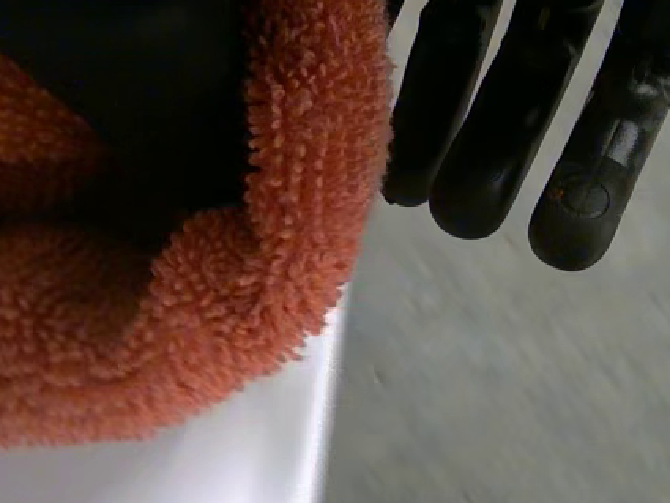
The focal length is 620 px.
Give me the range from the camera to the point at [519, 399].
About 56 cm from the camera.
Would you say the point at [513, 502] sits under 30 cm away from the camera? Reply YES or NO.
NO
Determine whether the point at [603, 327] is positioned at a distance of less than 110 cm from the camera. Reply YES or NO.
YES
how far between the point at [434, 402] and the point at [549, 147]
Around 25 cm.
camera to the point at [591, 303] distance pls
52 cm, roughly.
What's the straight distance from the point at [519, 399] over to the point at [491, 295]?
Around 11 cm, point to point.
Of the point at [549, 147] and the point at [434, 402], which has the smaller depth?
It's the point at [549, 147].
